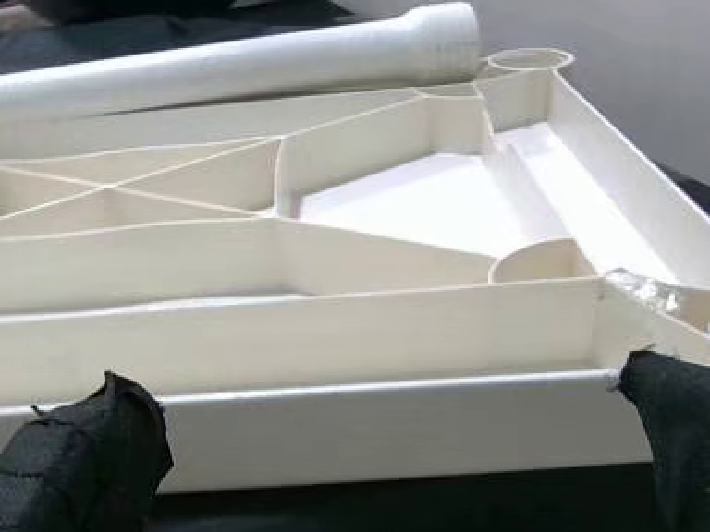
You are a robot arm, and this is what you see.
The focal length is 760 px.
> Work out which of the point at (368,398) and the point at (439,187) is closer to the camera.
It's the point at (368,398).
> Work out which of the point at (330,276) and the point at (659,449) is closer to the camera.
It's the point at (659,449).
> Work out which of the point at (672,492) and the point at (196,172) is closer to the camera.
It's the point at (672,492).
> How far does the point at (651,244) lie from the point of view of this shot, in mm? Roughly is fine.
294 mm.
